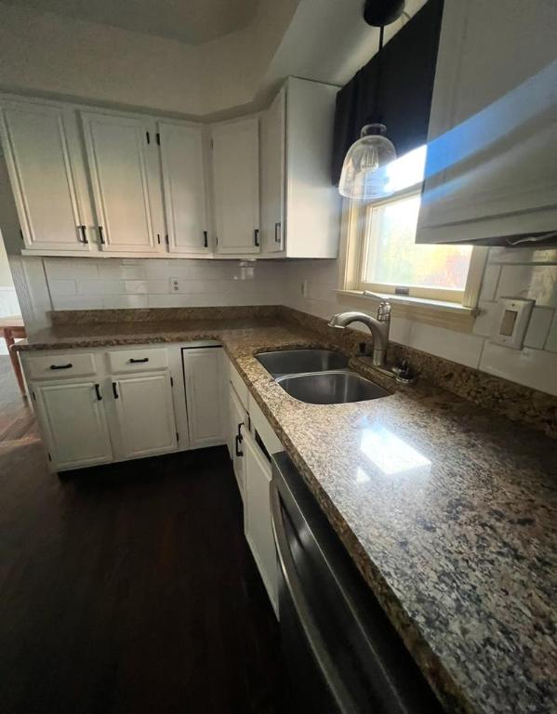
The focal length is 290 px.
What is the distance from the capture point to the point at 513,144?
480 millimetres

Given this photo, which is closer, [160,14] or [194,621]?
[194,621]

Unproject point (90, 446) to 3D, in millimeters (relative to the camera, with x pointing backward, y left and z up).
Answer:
(-1818, 1191, -569)

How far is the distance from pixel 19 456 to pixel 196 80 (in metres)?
2.72

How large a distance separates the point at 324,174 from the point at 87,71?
1393 millimetres

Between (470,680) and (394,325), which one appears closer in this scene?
(470,680)

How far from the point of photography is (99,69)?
1.55 metres

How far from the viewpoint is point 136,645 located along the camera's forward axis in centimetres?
103

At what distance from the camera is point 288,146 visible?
4.68 feet

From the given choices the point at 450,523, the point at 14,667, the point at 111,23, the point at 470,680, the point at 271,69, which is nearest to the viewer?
the point at 470,680

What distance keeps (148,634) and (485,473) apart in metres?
1.29

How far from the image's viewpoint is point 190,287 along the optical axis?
224 centimetres

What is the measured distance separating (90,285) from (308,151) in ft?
5.48

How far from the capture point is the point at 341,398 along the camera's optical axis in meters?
1.22

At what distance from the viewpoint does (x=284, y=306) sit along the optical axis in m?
2.43

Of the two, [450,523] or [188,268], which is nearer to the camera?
[450,523]

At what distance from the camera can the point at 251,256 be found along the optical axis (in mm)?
1913

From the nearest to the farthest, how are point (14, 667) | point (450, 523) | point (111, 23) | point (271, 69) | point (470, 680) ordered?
point (470, 680)
point (450, 523)
point (14, 667)
point (271, 69)
point (111, 23)

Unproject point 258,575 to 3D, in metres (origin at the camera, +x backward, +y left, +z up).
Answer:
(-1.27, 0.09, -0.97)

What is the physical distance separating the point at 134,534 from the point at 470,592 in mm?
1588

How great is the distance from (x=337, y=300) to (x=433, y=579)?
1426 mm

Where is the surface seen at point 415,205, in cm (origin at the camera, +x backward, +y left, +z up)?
(-124, -59, 66)

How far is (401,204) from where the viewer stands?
1329mm
